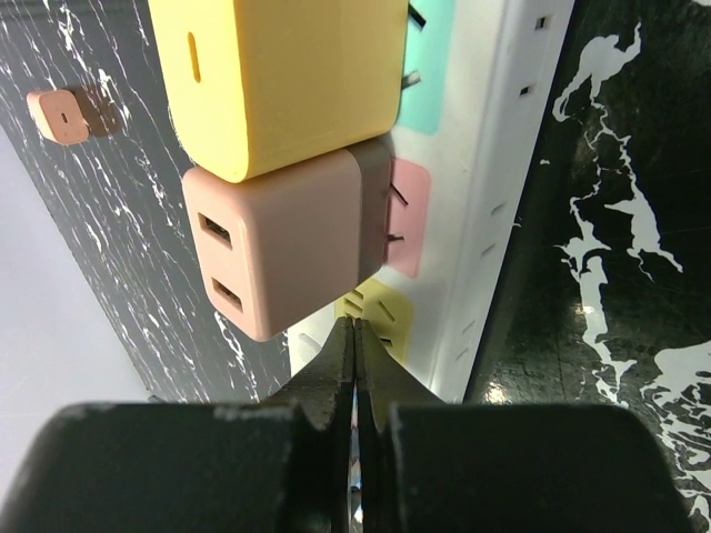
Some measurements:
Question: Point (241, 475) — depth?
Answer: 3.1 cm

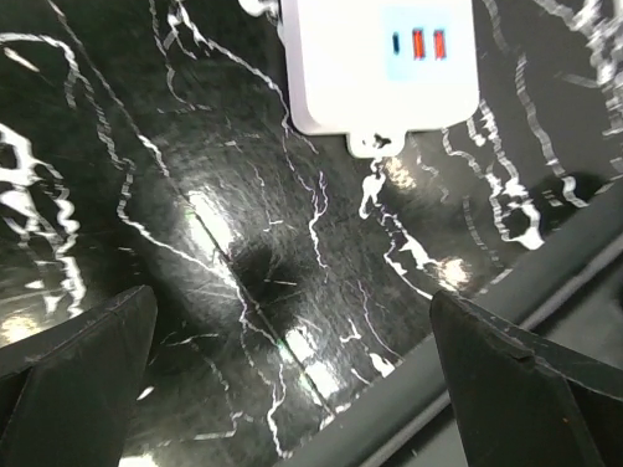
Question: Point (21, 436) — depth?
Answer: 7.6 cm

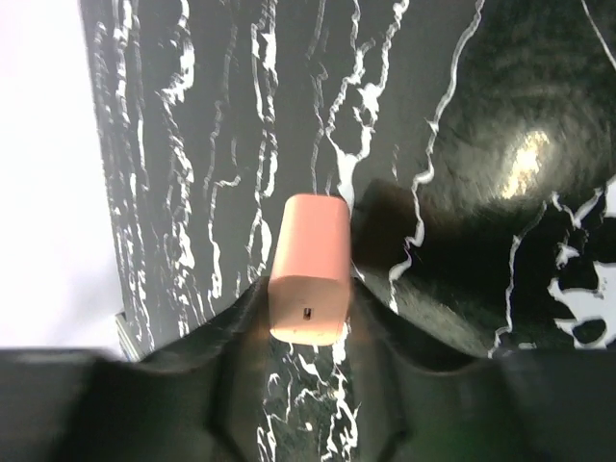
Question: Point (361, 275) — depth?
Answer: 16.8 cm

